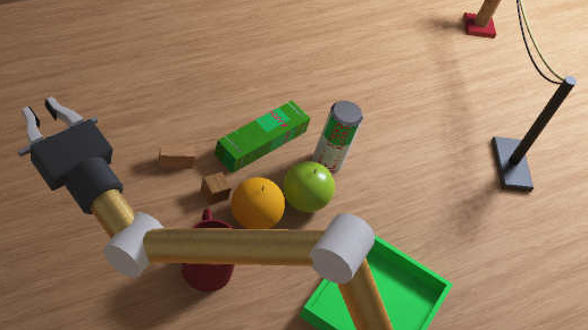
Camera distance of the can at column 337, row 135? [m] 1.33 m.
Distance of the box at column 261, row 136 relative to the can at column 337, row 135? [m] My estimate is 0.13 m.
Work out how far the box at column 261, row 136 is from the camera's viewpoint. [m] Close to 1.38 m.
Depth estimate for the block at column 216, row 188, please. [m] Roughly 1.30 m.
Find the depth of the spot at column 91, row 211. [m] It's roughly 0.99 m from the lens.
Between the spot at column 95, row 167 and the spot at column 255, row 189, which is further from where the shot was taken? The spot at column 255, row 189.
how far away is the spot at column 505, row 162 from the block at column 216, row 188
[m] It comes to 0.53 m.
